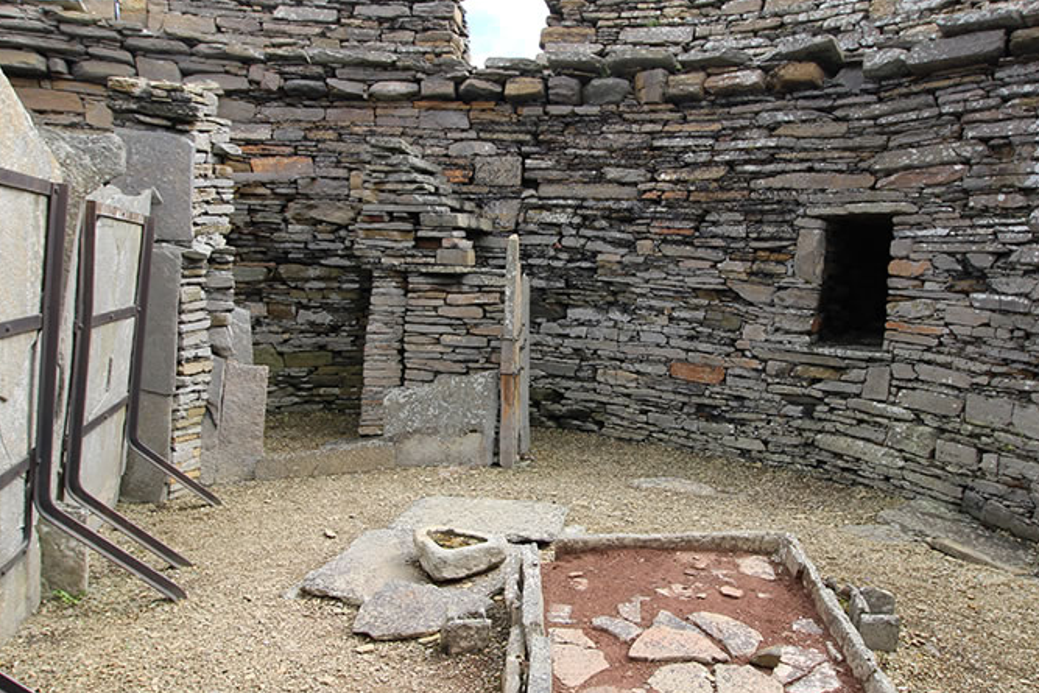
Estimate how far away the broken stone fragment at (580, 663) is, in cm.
370.1
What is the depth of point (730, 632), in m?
3.94
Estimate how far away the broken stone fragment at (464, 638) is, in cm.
391.2
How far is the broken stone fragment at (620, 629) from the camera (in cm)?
400.0
